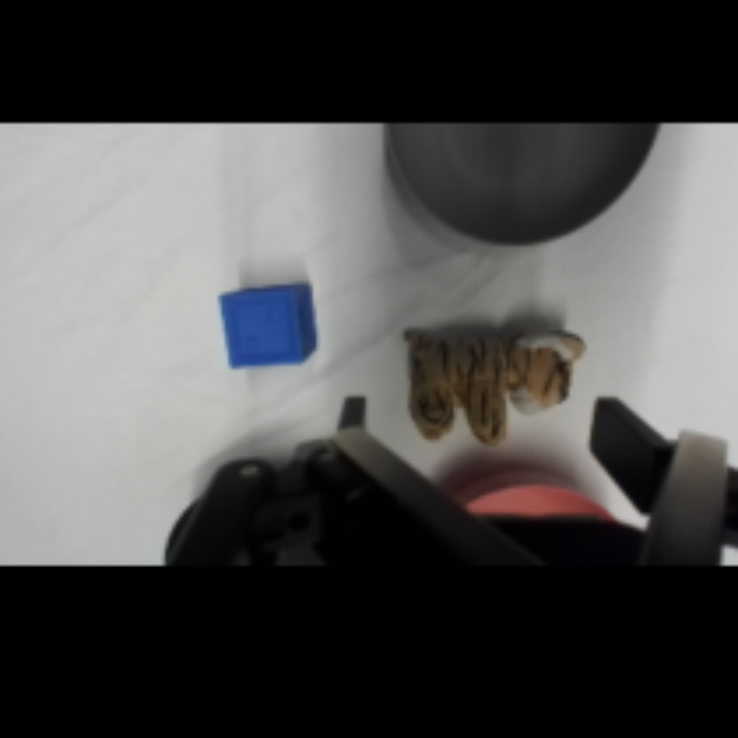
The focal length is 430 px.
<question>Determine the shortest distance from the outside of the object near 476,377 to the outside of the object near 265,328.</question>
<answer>7 cm.</answer>
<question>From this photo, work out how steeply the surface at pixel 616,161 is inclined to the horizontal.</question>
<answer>64 deg.</answer>
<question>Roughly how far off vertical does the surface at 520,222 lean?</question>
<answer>27 deg.</answer>
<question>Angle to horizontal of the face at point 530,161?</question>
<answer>3 deg.</answer>
